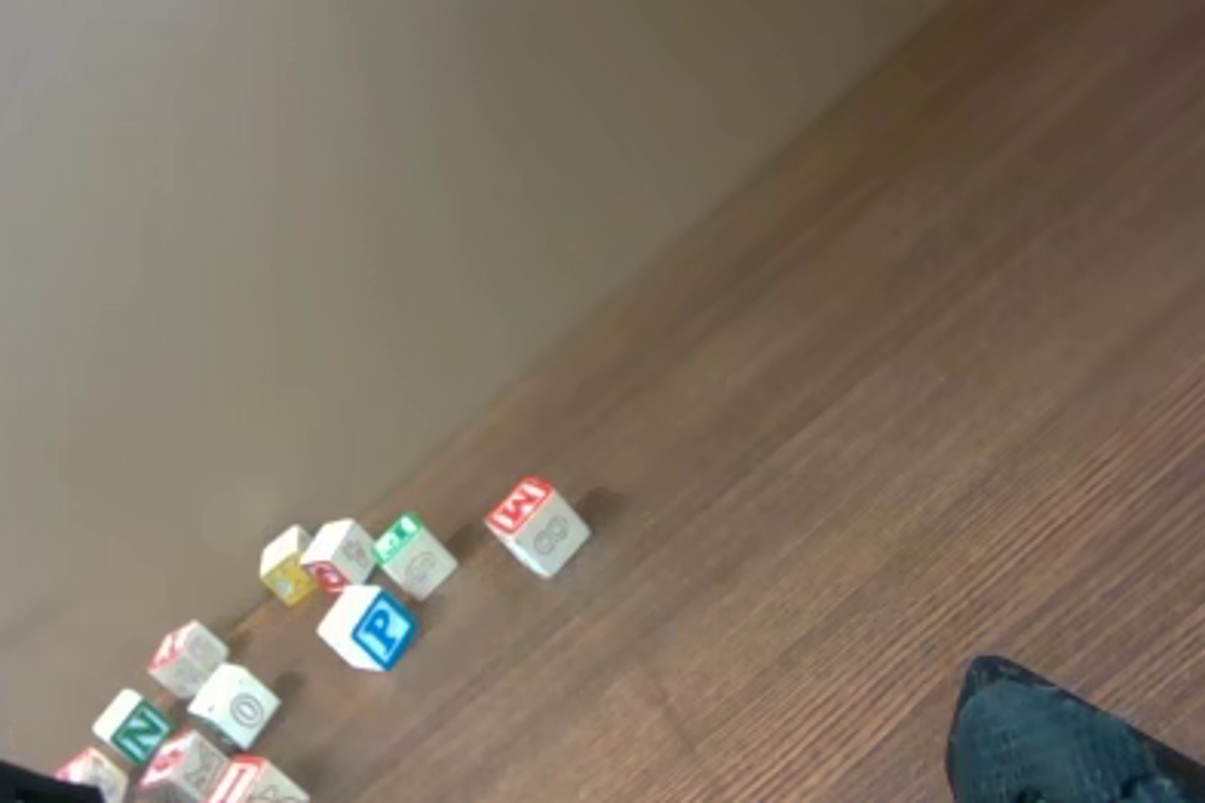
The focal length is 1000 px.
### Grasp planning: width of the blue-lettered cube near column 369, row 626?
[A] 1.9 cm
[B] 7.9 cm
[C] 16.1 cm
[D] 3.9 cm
D

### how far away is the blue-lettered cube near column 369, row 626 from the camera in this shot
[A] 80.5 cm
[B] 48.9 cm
B

